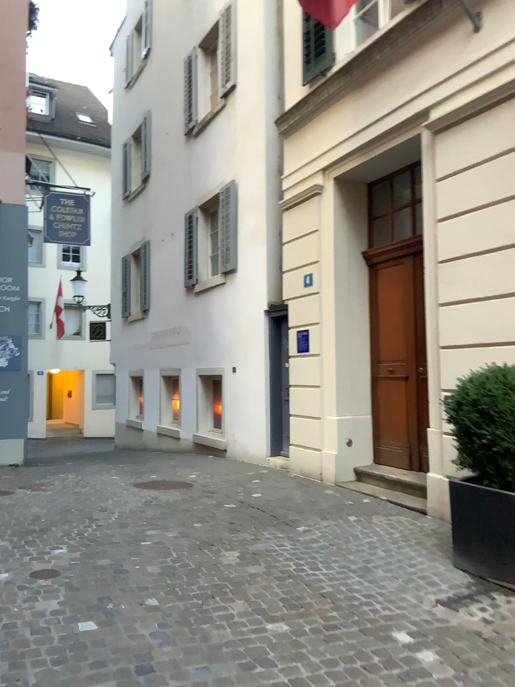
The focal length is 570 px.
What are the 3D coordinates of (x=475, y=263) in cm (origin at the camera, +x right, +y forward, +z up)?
(182, 476, 61)

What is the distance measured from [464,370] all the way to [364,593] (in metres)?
2.15

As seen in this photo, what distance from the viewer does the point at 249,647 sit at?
2.73m

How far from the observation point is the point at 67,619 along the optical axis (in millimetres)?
2875

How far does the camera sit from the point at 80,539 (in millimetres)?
4203

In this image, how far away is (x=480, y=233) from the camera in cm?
470

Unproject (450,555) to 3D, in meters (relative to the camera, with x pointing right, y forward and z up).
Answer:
(1.40, 4.13, -1.59)

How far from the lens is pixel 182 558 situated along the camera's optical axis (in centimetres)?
393

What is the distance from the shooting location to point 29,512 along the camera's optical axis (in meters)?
4.97

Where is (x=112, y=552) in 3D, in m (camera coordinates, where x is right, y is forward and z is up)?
(-0.99, 3.94, -1.50)

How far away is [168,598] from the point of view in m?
3.23

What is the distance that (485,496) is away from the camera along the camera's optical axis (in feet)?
12.1

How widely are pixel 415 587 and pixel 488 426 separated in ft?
3.67

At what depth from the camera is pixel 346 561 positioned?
4.03 metres
